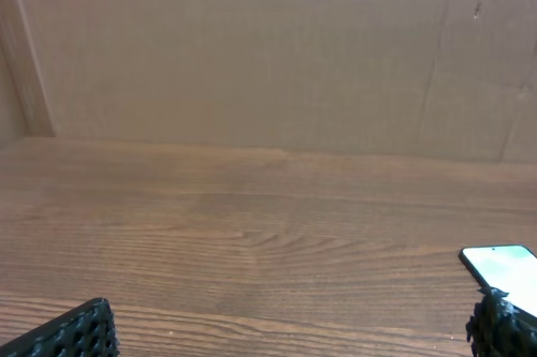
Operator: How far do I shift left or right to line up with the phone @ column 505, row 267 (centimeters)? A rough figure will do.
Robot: right: 22 cm
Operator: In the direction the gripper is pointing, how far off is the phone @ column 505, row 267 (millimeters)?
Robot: 207 mm
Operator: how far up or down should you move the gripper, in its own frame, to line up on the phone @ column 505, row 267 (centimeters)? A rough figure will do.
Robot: down: 15 cm
